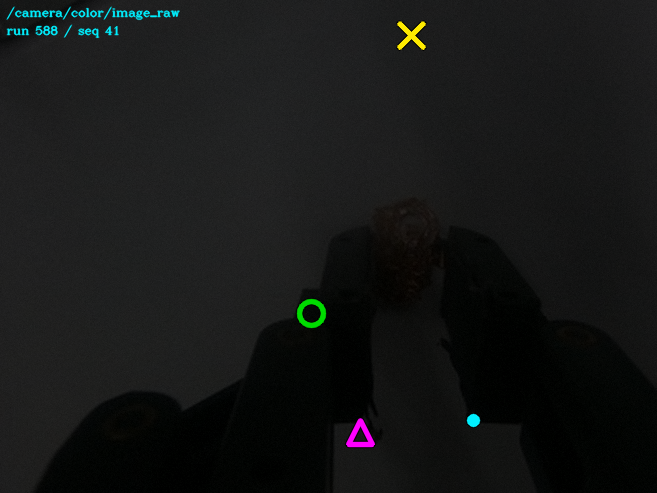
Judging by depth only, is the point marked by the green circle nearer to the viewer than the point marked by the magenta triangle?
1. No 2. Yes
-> 2. Yes
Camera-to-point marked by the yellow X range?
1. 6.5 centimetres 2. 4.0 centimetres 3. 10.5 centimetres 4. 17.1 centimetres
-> 3. 10.5 centimetres
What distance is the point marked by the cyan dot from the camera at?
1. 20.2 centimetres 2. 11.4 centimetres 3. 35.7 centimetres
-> 2. 11.4 centimetres
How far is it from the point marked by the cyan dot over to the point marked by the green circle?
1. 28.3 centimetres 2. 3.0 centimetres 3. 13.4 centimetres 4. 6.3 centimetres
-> 4. 6.3 centimetres
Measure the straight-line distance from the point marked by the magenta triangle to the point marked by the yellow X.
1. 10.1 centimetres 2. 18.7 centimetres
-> 1. 10.1 centimetres
